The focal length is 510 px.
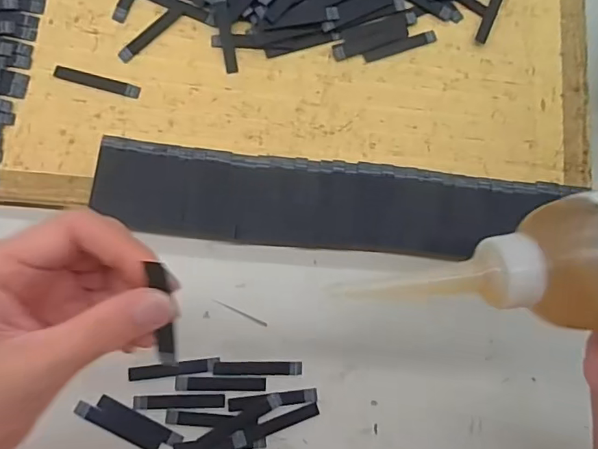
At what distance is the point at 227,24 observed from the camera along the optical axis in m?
0.378

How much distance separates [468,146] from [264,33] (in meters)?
0.174

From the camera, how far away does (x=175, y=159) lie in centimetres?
35.8

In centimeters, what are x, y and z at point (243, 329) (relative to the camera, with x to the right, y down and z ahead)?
(-3.9, 7.4, 35.7)

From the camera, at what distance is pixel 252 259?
0.369m

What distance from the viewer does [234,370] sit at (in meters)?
0.350

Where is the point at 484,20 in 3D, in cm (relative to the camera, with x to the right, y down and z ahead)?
(14.5, -16.0, 39.7)

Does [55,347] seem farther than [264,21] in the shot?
No

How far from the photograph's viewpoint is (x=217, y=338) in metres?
0.353

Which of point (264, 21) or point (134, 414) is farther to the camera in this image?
point (264, 21)

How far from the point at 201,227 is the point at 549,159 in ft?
0.865

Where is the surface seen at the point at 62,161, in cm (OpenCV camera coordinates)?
(-16.4, -4.4, 35.5)

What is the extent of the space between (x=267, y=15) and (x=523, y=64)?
20.2cm

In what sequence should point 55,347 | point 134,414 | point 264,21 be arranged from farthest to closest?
1. point 264,21
2. point 134,414
3. point 55,347

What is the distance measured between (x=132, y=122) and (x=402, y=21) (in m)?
0.217

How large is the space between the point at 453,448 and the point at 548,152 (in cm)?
22.8

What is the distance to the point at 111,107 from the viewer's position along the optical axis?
36.5cm

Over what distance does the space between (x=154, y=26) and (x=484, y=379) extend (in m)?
0.354

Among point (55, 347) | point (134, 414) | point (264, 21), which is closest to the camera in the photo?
point (55, 347)

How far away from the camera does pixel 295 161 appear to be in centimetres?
36.7

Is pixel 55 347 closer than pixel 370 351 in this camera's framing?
Yes

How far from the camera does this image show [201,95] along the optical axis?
14.65 inches

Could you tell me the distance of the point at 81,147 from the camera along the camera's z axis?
1.174 feet
